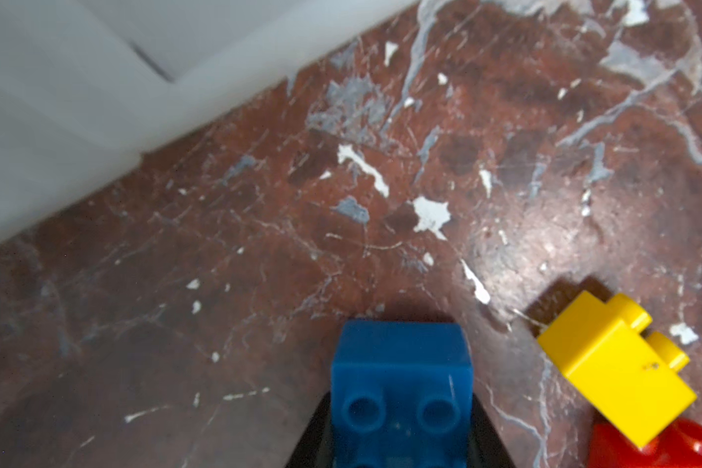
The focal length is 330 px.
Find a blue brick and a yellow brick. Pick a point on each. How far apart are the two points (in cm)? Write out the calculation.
Blue brick: at (400, 406), depth ≈ 7.4 cm
Yellow brick: at (615, 366), depth ≈ 8.1 cm
Difference across the image ≈ 5.2 cm
Depth difference = 8.1 - 7.4 = 0.7 cm
Straight-line distance = √(difference across the image² + depth difference²) = √(5.2² + 0.7²) = 5.2 cm
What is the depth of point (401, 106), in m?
0.082
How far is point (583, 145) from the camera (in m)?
0.085
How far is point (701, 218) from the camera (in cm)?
9.0
